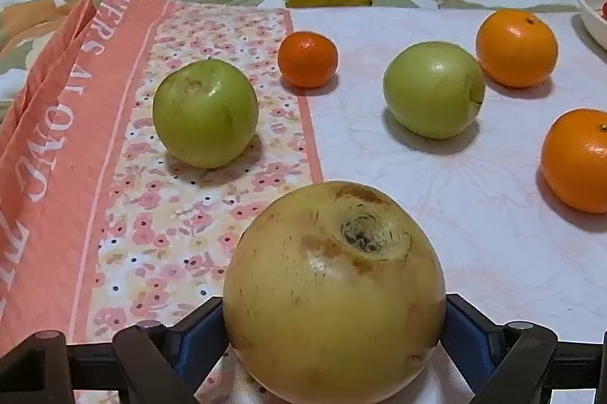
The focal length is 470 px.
Scanning the photo from top to bottom, do you reach the green apple located at [434, 83] before the large yellow apple located at [334, 280]?
=> yes
Which direction, left or right from the camera's perspective, does the large yellow apple located at [334, 280] travel if someone pushes it directly away from the green apple located at [434, 83]?
=> left
Counting pixel columns from the left edge, does the green apple located at [434, 83] sit in a higher-numbered column than the large yellow apple located at [334, 280]?
=> yes
To stretch a string straight from the camera to one object, which needs the longer string, the green apple located at [434, 83] or the large yellow apple located at [334, 280]?
=> the green apple
